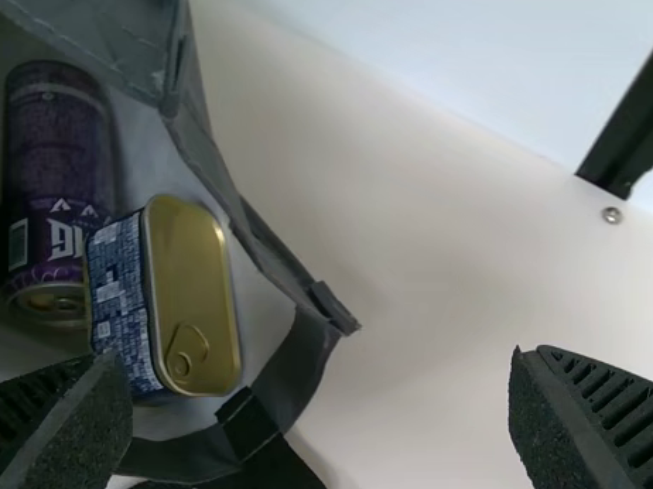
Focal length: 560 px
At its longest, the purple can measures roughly 6.1in.
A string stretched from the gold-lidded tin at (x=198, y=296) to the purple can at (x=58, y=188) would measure 3.7in.
